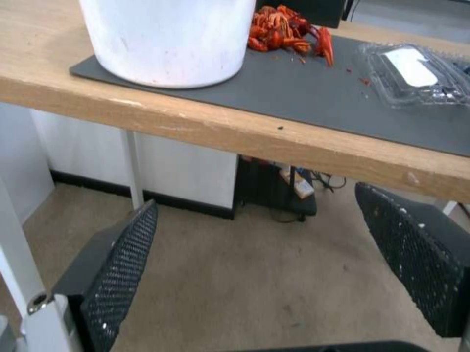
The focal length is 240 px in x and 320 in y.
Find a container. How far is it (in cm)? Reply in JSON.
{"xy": [157, 43], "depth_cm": 21.4}
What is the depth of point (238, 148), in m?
0.224
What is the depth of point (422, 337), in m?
0.926
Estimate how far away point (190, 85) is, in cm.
24.5
